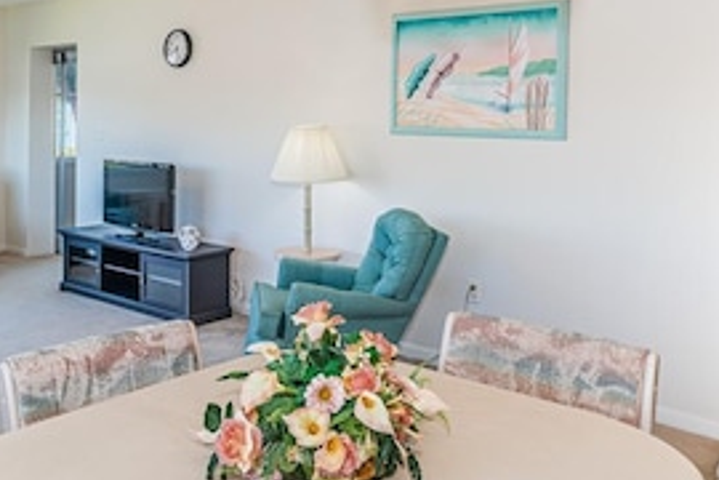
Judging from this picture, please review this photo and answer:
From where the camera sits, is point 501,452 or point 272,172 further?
point 272,172

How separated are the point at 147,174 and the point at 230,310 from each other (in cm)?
119

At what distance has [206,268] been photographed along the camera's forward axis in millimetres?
5142

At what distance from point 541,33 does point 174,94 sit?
2.93m

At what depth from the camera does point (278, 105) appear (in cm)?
503

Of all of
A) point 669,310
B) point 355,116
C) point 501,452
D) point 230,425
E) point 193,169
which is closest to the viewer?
point 230,425

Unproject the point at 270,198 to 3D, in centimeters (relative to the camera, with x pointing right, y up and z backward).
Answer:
(-64, 30, -520)

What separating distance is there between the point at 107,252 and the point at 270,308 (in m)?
2.28

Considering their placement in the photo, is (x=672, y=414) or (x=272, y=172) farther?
(x=272, y=172)

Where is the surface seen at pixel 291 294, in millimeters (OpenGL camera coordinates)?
(-340, -243, -3613)

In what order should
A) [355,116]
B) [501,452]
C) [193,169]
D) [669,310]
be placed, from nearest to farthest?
[501,452] < [669,310] < [355,116] < [193,169]

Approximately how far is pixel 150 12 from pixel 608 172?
3.71 meters

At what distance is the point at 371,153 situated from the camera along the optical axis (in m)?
4.62

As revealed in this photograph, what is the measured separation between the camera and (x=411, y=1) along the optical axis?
431 centimetres

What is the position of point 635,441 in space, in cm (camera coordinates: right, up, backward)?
(54, -40, -172)

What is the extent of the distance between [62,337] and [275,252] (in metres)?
1.48

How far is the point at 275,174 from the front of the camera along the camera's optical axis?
4454 mm

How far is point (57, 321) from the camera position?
4986 millimetres

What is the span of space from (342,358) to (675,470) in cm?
67

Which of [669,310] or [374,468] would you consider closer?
[374,468]

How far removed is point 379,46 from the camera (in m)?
4.49

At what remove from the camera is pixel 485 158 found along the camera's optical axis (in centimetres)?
421

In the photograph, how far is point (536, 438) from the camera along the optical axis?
1.69 m
